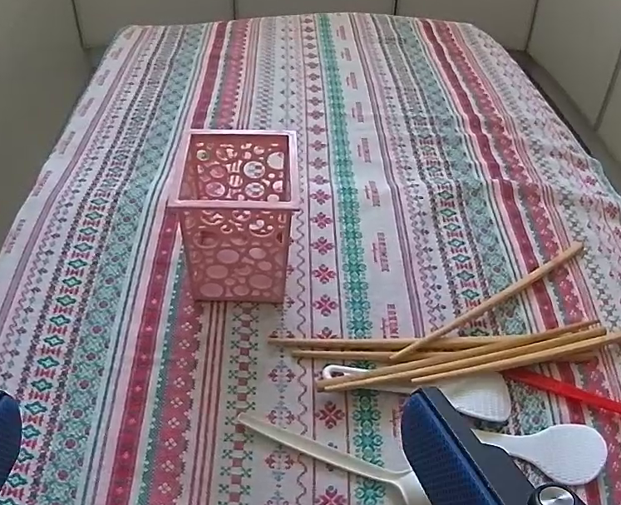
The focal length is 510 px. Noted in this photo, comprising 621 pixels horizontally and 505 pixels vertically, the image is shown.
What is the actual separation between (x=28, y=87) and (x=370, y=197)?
2.507 ft

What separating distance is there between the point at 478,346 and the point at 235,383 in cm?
17.5

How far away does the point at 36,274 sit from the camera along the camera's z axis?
36.7 centimetres

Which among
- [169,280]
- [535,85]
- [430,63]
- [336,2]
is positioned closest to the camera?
[169,280]

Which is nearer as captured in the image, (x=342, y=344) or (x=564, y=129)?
(x=342, y=344)

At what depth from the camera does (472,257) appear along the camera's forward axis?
16.54 inches

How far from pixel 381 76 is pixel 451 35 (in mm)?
198

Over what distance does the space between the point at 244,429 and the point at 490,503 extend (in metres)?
0.249

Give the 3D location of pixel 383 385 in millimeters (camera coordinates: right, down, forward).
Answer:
(50, 87, 329)

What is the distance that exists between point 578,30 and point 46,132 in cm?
124.4

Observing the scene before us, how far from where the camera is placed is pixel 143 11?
1.118 metres

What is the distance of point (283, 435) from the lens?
0.996 ft

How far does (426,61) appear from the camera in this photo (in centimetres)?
65.8

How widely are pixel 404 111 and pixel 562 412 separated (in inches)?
14.61

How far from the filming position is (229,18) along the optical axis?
116.1cm

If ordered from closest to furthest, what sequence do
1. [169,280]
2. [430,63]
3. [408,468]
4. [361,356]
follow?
[408,468]
[361,356]
[169,280]
[430,63]

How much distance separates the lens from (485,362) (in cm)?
34.4

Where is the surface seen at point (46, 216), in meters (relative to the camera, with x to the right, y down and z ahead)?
(-0.232, -0.032, 0.410)

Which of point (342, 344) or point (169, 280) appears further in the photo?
point (169, 280)

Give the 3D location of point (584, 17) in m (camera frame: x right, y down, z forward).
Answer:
(0.670, -0.534, 0.994)

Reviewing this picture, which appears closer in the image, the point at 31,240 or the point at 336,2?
the point at 31,240

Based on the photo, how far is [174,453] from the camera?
0.290 metres

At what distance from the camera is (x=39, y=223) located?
402 millimetres
